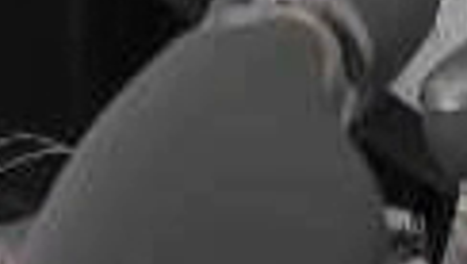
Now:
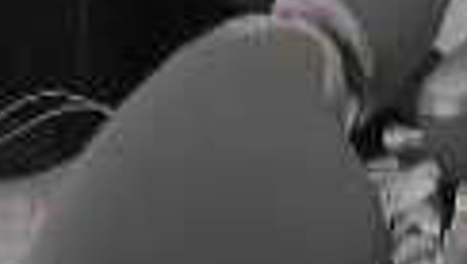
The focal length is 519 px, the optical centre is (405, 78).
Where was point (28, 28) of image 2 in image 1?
[19, 49]
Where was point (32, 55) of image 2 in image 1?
[22, 77]
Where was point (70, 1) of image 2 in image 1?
[63, 24]
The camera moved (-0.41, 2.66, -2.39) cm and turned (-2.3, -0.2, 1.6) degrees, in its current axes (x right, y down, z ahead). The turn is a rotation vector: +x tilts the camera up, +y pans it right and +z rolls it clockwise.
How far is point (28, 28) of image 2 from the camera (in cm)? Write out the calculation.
Match in image 1: (19, 49)
Lens distortion: too large to triangulate
Depth: about 108.2 cm
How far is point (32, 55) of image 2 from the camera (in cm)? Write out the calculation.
Match in image 1: (22, 77)
Lens distortion: too large to triangulate
Depth: about 107.8 cm
